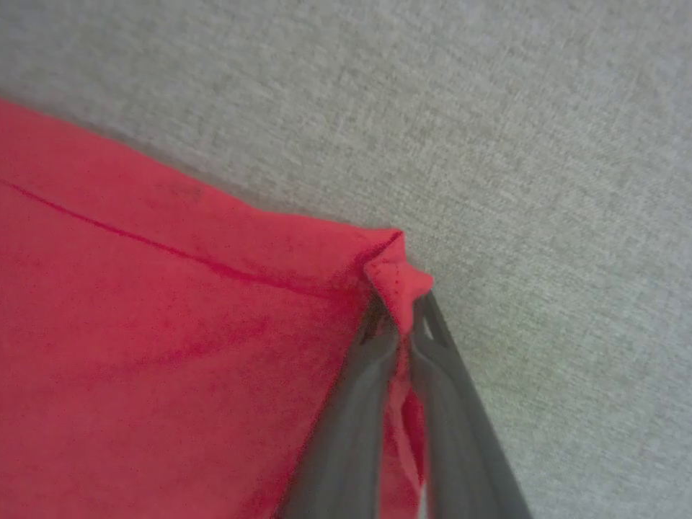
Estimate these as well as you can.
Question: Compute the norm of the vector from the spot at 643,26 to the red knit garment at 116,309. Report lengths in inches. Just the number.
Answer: 6.3

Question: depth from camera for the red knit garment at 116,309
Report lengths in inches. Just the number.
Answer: 3.6

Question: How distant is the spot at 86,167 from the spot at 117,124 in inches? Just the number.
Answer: 0.5

